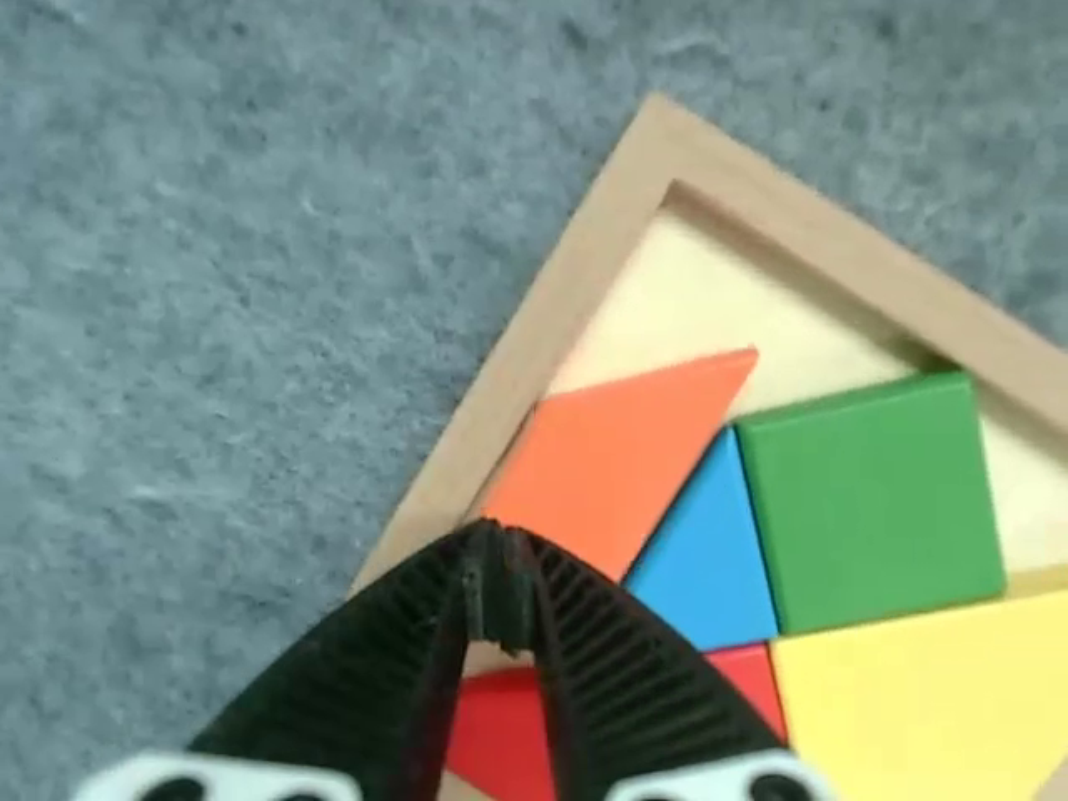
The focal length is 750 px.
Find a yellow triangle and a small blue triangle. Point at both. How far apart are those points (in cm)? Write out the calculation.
Yellow triangle: at (918, 703), depth ≈ 12.1 cm
Small blue triangle: at (710, 553), depth ≈ 11.9 cm
Gap in the image plane ≈ 4.1 cm
Depth gap = 12.1 - 11.9 = 0.2 cm
Straight-line distance = sqrt(gap in the image plane^2 + depth gap^2) = sqrt(4.1^2 + 0.2^2) = 4.1 cm
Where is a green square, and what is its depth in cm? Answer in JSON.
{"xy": [871, 498], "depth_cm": 11.6}
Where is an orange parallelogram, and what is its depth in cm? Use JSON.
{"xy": [609, 453], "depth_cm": 11.9}
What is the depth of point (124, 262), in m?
0.130
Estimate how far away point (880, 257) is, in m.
0.113
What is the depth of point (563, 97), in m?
0.121
